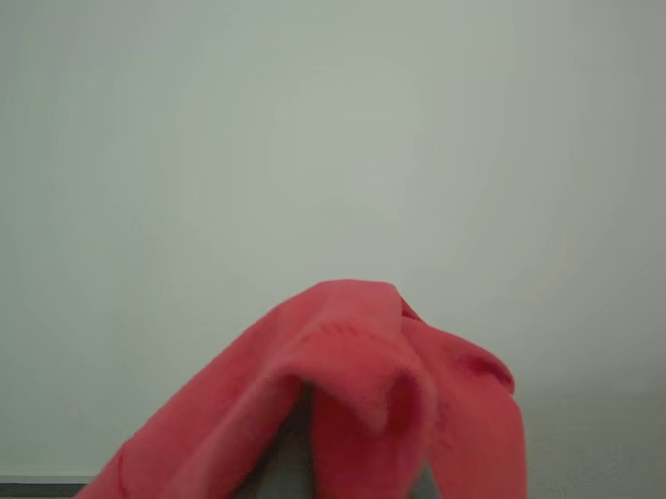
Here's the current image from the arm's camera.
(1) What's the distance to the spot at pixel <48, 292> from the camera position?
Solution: 65.8 cm or so.
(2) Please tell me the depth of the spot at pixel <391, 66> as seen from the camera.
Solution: I'd estimate 58.2 cm.
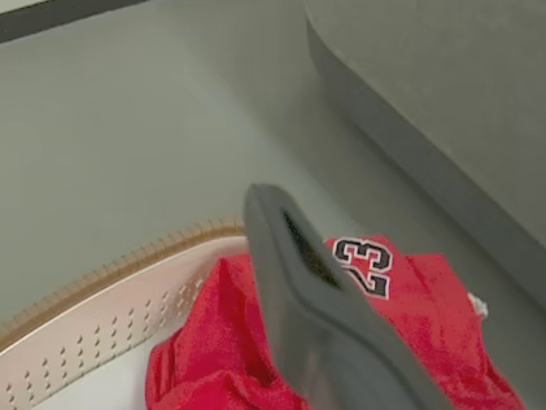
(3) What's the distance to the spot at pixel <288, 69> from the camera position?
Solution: 72.5 cm or so.
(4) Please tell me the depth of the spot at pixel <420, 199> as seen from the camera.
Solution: I'd estimate 65.7 cm.
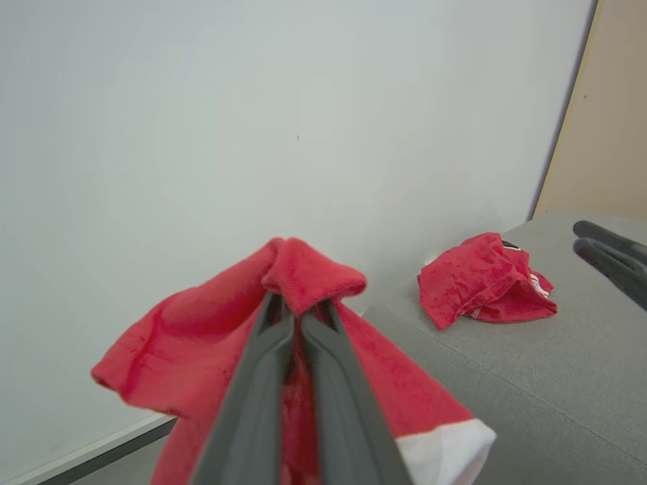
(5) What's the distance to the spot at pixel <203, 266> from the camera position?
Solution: 60.1 cm or so.
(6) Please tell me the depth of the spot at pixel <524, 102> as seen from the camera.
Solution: I'd estimate 122.7 cm.
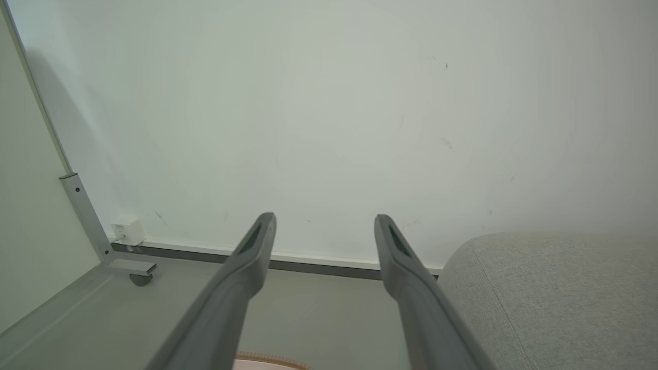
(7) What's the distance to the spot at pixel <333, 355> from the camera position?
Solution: 57.8 cm or so.
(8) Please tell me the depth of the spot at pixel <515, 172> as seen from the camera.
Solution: I'd estimate 56.7 cm.
